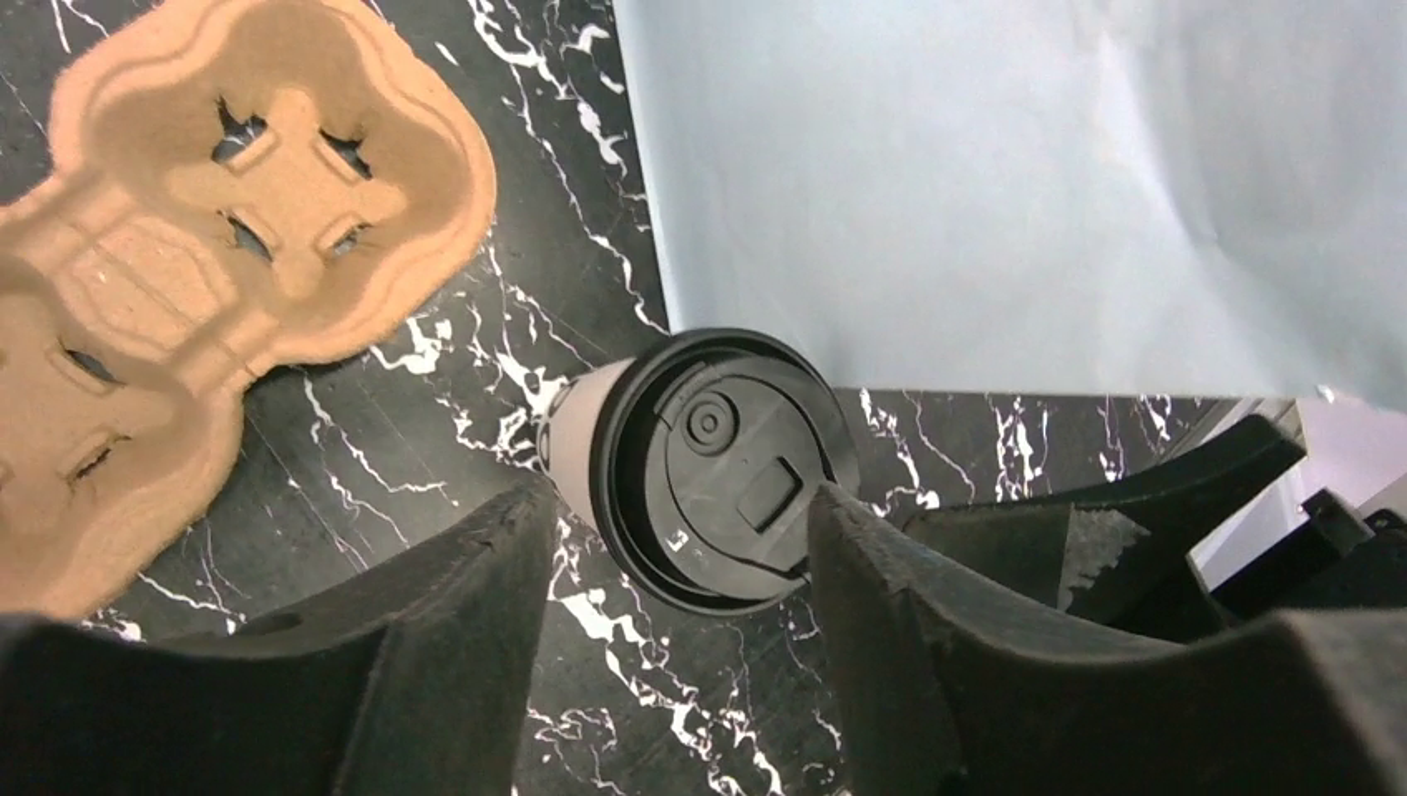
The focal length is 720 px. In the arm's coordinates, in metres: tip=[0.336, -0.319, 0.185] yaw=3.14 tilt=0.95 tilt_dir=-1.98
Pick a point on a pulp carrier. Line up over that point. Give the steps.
Pulp carrier: at (183, 299)
Spot straight below the gripper: (574, 460)
Offset right in the picture: about -0.097 m
Offset up in the picture: about 0.046 m
Picture right, in the arm's axes = (cos(yaw), sin(yaw)) = (cos(3.14), sin(3.14)) = (-1.000, 0.002)
Picture up, in the arm's axes = (-sin(yaw), cos(yaw)) = (-0.002, -1.000)
Move = offset right * picture right + offset up * picture up = -0.097 * (-1.000, 0.002) + 0.046 * (-0.002, -1.000) = (0.097, -0.046) m
New position = tip + move = (0.336, -0.319) + (0.097, -0.046) = (0.433, -0.365) m
Distance to move = sqrt(0.097^2 + (-0.046)^2) = 0.107 m
Already lined up (within 0.02 m)? 0.107 >= 0.02, so no
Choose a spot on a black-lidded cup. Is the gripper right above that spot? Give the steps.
Black-lidded cup: at (722, 473)
Spot straight below the gripper: (574, 460)
Offset right in the picture: about 0.037 m
Offset up in the picture: about -0.004 m
Picture right, in the arm's axes = (cos(yaw), sin(yaw)) = (cos(3.14), sin(3.14)) = (-1.000, 0.002)
Picture up, in the arm's axes = (-sin(yaw), cos(yaw)) = (-0.002, -1.000)
Move = offset right * picture right + offset up * picture up = 0.037 * (-1.000, 0.002) + (-0.004) * (-0.002, -1.000) = (-0.037, 0.004) m
New position = tip + move = (0.336, -0.319) + (-0.037, 0.004) = (0.299, -0.315) m
Distance to move = sqrt((-0.037)^2 + 0.004^2) = 0.037 m
Lined up (within 0.02 m)? 0.037 >= 0.02, so no
